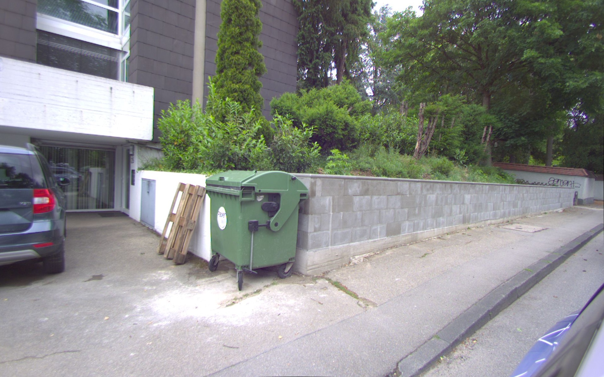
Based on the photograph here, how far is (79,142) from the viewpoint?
945cm

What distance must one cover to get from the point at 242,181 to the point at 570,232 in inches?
378

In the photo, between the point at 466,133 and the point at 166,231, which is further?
the point at 466,133

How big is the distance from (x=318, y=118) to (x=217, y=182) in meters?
3.70

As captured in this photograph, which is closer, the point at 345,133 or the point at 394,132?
the point at 345,133

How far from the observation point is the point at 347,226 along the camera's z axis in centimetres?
501

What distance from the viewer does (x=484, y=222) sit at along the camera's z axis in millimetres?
8976

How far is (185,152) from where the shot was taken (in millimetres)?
6678

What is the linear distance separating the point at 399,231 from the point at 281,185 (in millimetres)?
3086

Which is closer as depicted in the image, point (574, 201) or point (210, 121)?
point (210, 121)

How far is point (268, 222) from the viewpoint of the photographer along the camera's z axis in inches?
155

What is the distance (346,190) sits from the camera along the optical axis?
4956 mm

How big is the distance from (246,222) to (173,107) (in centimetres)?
611

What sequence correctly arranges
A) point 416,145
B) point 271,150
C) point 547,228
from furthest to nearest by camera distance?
point 416,145 → point 547,228 → point 271,150

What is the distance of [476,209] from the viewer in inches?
334

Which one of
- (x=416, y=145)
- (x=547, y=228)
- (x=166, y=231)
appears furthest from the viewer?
(x=416, y=145)

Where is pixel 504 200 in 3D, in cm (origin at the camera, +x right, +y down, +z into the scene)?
(660, 49, 998)

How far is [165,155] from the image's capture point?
28.8ft

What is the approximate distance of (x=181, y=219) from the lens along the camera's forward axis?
200 inches

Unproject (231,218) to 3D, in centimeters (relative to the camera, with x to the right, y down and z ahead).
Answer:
(-86, 42, 404)

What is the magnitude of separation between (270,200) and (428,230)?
4.30 metres

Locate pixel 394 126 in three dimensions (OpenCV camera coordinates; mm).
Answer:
(3845, -2240, 12505)

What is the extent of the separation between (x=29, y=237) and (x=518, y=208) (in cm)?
1317
